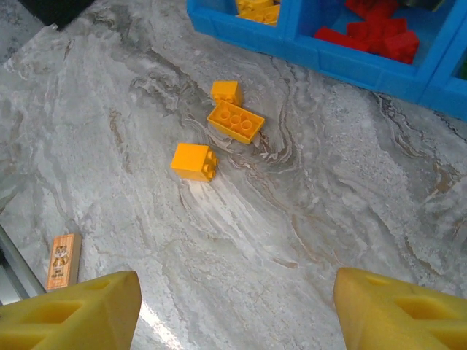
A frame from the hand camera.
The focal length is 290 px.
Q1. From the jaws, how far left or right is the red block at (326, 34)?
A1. 10.9 centimeters to the right

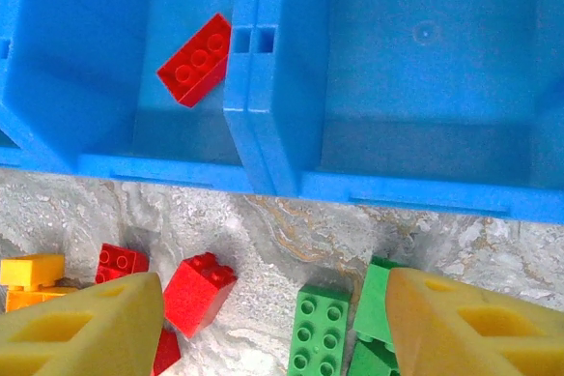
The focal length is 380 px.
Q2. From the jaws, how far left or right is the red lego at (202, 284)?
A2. 4.4 centimeters to the left

